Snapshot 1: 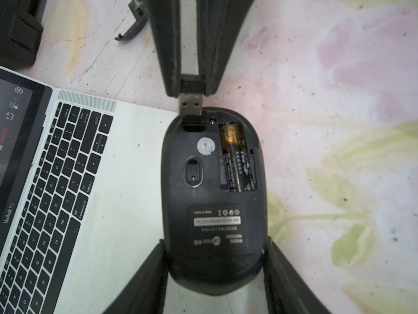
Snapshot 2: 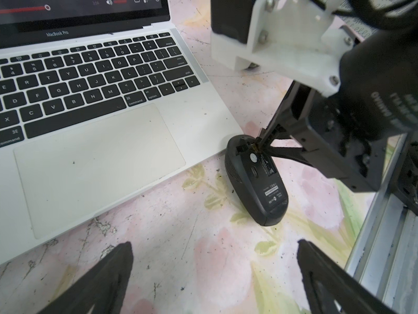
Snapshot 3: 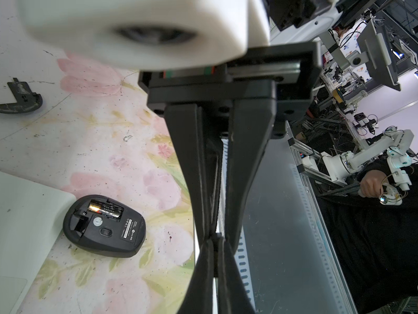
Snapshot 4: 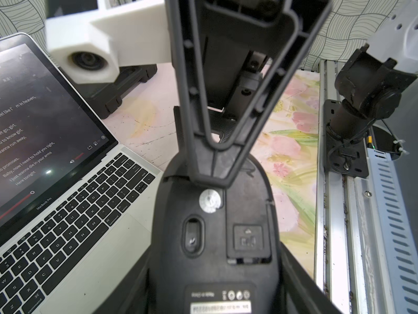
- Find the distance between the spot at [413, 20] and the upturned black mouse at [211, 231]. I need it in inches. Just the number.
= 13.1
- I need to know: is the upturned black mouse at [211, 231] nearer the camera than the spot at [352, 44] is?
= yes
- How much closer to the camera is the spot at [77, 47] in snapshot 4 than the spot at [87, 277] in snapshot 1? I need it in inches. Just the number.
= 3.2
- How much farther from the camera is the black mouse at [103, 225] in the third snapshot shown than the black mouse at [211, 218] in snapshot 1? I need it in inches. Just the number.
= 5.3
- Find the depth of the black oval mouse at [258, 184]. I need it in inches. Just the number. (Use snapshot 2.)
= 7.2
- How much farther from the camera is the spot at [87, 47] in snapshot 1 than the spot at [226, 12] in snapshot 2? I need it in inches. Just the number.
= 4.8
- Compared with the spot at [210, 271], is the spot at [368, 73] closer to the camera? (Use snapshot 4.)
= no
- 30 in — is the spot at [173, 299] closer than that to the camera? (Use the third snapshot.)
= yes
